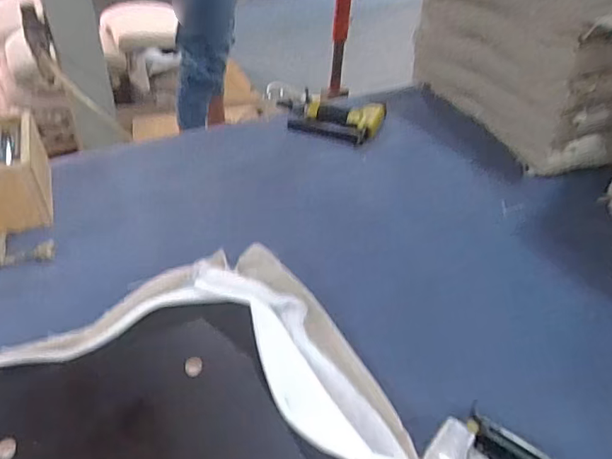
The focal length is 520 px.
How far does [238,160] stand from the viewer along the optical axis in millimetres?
1083

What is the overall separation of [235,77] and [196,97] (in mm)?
1155

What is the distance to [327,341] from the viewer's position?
0.70 m

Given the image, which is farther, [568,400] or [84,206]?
[84,206]

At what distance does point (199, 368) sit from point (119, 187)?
488 millimetres

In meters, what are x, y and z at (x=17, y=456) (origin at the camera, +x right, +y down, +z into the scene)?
(-0.314, 0.247, 0.545)

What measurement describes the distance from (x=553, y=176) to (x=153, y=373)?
0.85 metres

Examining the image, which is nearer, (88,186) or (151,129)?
(88,186)

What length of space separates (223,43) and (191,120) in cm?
25.0

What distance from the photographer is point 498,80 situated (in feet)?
3.70

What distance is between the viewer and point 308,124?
3.869 feet

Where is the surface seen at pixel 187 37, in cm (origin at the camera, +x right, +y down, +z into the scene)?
(-33.8, -54.4, 144.8)

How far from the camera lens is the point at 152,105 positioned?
91.91 inches

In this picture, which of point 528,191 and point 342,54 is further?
point 342,54

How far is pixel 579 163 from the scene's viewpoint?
103.6 centimetres

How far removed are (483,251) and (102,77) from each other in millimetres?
1124

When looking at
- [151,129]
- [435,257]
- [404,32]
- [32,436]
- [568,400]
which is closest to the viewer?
[32,436]

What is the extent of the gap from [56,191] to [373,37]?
50.18 inches

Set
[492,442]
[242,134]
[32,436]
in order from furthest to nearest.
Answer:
1. [242,134]
2. [492,442]
3. [32,436]

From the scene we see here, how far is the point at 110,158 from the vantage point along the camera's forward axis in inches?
40.97

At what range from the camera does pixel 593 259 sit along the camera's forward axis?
901mm

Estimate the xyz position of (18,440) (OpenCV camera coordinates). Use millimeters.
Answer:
(-319, 235, 555)

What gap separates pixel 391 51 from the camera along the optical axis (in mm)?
1832
